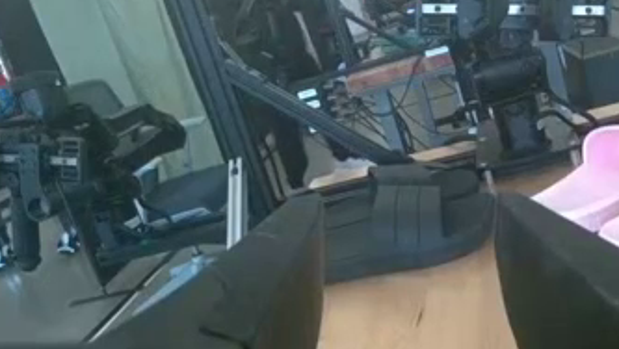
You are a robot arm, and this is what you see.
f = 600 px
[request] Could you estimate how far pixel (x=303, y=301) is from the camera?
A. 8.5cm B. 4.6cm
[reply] A. 8.5cm
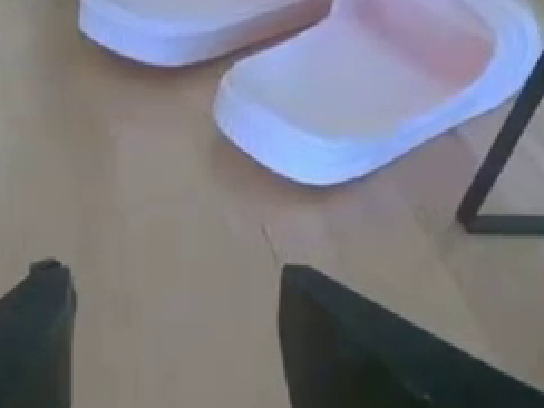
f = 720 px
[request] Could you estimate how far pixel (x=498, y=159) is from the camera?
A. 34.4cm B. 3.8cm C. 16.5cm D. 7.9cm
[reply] A. 34.4cm
